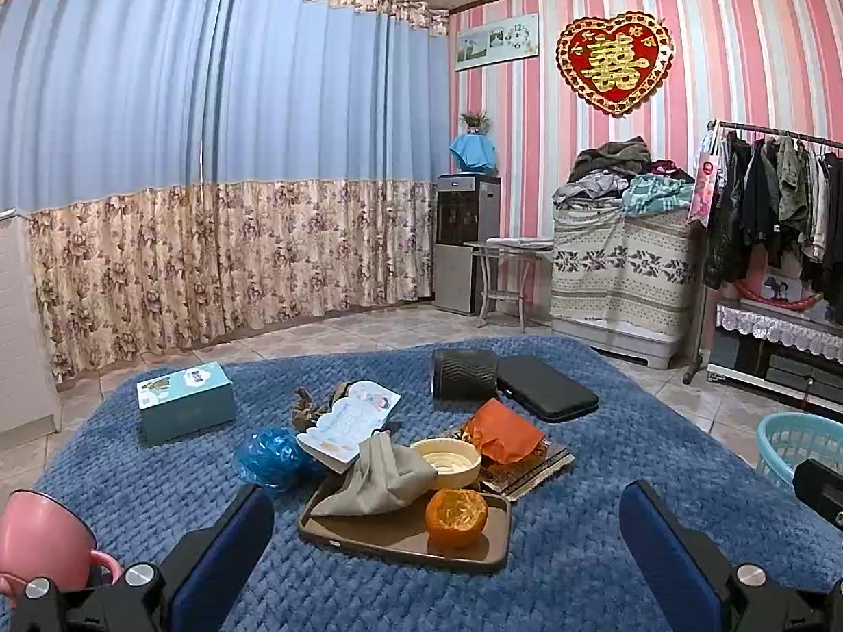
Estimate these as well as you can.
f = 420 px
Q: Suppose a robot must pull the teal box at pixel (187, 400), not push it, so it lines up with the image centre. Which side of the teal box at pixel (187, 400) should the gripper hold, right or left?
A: right
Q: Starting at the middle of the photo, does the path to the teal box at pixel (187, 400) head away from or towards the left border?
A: towards
